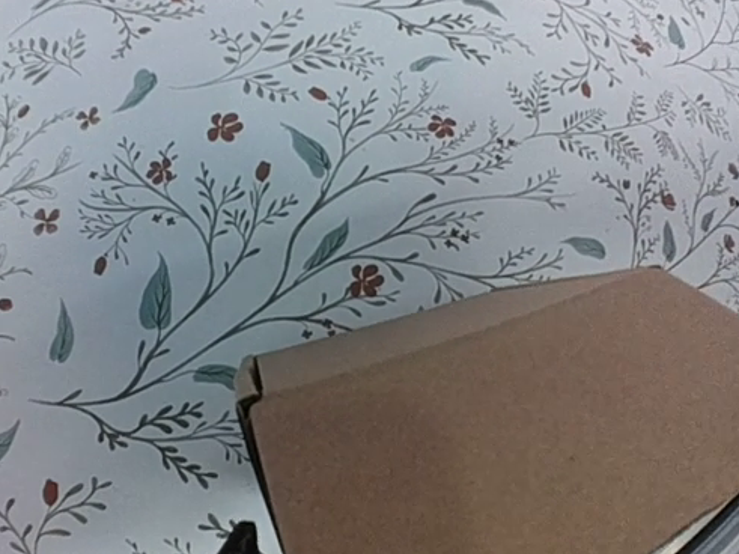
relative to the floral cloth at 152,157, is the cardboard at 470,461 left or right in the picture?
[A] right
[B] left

A

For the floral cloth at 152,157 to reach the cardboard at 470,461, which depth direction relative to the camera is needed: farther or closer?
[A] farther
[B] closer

B

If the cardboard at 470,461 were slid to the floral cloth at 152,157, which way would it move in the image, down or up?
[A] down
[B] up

B

